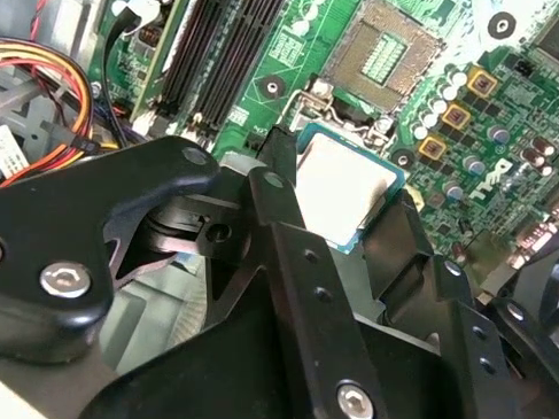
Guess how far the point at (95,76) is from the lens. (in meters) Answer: 0.222 m
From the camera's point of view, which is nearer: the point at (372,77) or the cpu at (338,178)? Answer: the cpu at (338,178)
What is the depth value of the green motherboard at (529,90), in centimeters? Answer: 20.7 cm
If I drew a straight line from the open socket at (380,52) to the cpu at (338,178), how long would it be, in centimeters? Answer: 8.8 cm
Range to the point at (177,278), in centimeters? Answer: 29.4 cm
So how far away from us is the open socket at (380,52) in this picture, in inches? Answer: 8.0 in
